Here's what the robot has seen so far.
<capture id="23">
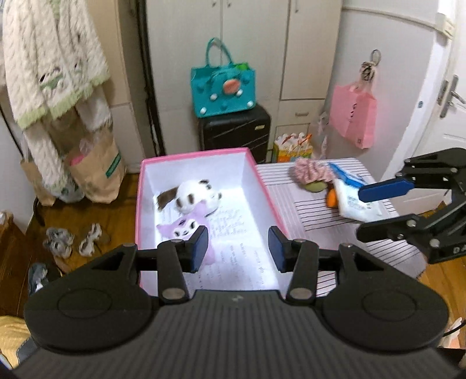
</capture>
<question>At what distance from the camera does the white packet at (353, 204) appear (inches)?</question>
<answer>approximately 16.2 inches</answer>
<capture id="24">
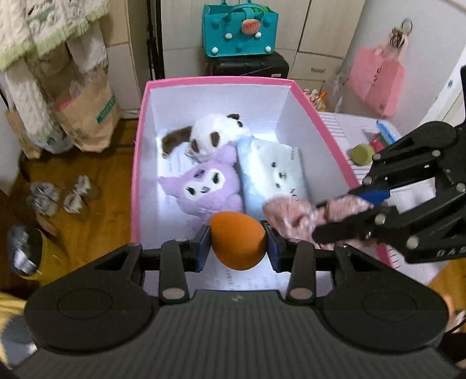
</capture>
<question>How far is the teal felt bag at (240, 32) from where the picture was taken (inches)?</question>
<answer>approximately 28.0 inches</answer>
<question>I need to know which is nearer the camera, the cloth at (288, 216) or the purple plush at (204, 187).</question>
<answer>the cloth</answer>
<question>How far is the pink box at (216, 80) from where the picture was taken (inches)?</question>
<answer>approximately 10.4 inches</answer>
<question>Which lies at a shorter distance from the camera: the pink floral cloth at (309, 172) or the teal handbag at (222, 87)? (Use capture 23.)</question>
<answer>the pink floral cloth</answer>
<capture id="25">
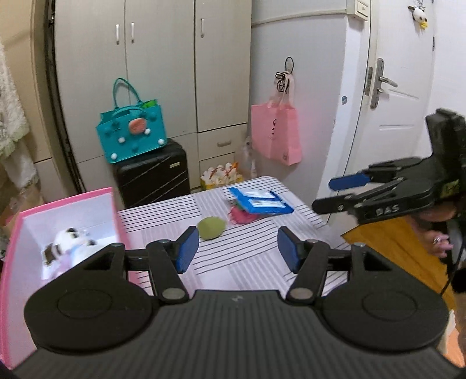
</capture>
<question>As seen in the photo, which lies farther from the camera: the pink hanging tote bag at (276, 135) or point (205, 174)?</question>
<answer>point (205, 174)</answer>
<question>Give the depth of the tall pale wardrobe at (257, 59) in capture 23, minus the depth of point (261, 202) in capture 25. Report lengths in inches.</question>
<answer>23.0 inches</answer>
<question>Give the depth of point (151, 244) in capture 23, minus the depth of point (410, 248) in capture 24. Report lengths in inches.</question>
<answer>10.2 inches</answer>
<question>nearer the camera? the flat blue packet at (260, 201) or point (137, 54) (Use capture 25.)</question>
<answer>the flat blue packet at (260, 201)</answer>
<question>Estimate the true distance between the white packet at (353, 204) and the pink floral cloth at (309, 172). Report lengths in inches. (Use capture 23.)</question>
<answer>approximately 4.8 inches</answer>
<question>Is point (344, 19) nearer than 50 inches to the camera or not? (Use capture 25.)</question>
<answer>yes</answer>
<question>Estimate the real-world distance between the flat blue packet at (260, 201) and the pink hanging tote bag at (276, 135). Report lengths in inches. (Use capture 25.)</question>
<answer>approximately 26.4 inches</answer>
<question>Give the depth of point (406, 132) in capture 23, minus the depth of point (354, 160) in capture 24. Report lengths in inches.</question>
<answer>14.3 inches</answer>
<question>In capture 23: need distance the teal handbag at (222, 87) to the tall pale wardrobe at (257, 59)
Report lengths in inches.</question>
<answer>approximately 11.9 inches</answer>
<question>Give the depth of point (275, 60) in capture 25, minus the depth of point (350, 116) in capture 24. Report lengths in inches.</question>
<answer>21.8 inches</answer>
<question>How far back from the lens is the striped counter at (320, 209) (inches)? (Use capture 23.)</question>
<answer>approximately 18.1 inches</answer>
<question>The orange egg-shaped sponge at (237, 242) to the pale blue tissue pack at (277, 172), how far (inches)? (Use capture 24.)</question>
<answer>approximately 5.7 inches</answer>
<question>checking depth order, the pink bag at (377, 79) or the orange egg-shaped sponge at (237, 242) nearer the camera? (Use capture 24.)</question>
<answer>the orange egg-shaped sponge</answer>
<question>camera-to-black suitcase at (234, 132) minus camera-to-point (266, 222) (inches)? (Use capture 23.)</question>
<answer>approximately 26.5 inches</answer>
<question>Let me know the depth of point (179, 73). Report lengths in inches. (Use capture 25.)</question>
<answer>approximately 39.1 inches</answer>
